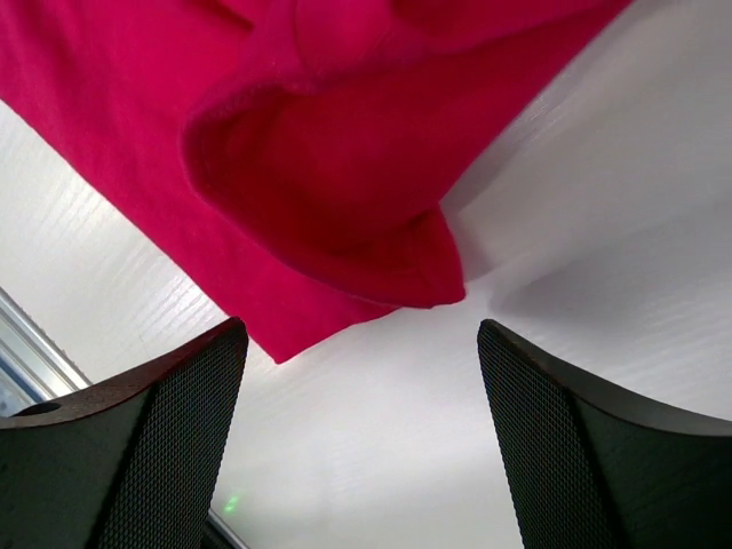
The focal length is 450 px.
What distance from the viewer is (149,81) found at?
15.7 cm

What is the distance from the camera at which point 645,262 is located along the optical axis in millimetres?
132

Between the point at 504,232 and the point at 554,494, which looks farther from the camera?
the point at 504,232

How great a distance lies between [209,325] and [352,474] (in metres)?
0.10

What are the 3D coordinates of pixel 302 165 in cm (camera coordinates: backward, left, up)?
(-12.7, 1.9, 3.1)

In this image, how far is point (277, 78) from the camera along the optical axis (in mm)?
89

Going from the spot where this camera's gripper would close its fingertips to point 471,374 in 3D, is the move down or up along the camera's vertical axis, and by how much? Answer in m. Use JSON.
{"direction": "down", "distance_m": 0.021}

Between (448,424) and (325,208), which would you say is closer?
(325,208)

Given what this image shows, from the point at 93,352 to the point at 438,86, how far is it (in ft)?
0.83

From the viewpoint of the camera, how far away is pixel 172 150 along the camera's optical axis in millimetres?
167

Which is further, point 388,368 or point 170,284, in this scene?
point 170,284

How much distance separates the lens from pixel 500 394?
128 millimetres

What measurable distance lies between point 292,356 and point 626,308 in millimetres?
128

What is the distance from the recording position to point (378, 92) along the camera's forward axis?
0.12m

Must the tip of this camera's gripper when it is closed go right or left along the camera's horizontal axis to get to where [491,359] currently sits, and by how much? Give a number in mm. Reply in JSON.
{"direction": "right", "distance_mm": 41}

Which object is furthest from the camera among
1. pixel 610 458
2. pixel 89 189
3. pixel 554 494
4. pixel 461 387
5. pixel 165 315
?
pixel 165 315

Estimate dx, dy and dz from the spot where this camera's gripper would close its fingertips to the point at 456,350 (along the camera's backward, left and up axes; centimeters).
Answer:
(-2.1, -3.7, -1.1)

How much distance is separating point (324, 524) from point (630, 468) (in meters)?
0.24

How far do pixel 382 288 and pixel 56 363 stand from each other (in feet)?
0.85

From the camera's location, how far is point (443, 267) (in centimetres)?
13.8

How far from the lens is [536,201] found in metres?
0.14

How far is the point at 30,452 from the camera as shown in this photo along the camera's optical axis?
0.06 metres

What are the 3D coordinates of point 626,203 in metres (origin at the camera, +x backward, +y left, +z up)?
(-0.127, -0.074, 0.020)

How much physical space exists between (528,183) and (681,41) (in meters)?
0.05

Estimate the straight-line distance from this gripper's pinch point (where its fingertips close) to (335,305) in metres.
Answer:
0.03

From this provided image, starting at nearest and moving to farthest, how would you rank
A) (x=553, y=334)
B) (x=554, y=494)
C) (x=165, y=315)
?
1. (x=554, y=494)
2. (x=553, y=334)
3. (x=165, y=315)

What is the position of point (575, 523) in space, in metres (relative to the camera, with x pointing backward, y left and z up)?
(-0.082, -0.038, -0.046)
